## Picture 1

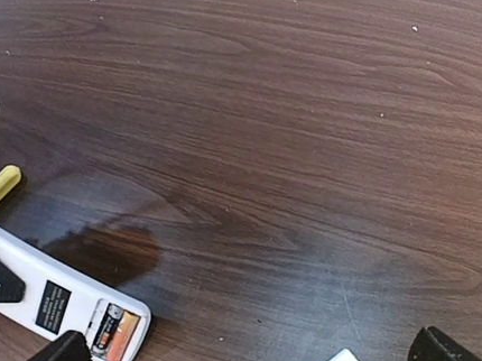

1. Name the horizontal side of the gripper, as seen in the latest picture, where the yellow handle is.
left
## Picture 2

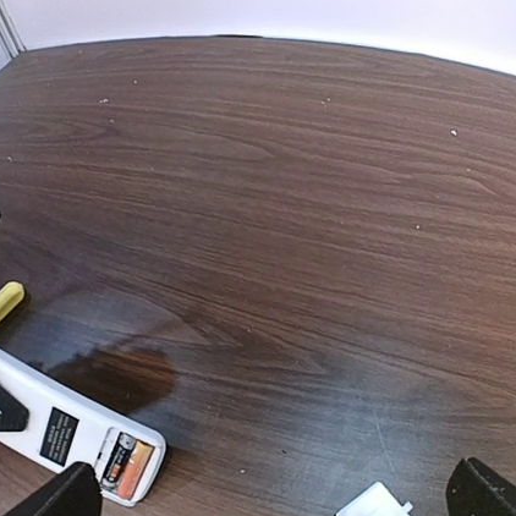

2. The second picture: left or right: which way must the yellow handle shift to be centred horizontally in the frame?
right
